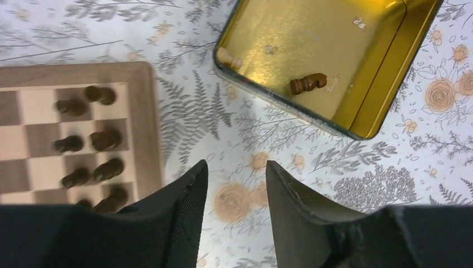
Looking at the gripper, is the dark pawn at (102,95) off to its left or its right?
left
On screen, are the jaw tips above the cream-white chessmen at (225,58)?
nope
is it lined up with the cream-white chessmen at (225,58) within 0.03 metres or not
yep
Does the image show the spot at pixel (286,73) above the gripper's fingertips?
yep
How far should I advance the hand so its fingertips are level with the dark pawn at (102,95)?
roughly 0.073 metres
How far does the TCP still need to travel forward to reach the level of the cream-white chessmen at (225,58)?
roughly 0.108 metres
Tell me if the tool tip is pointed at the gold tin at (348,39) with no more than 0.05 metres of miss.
nope
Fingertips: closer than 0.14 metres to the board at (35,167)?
nope
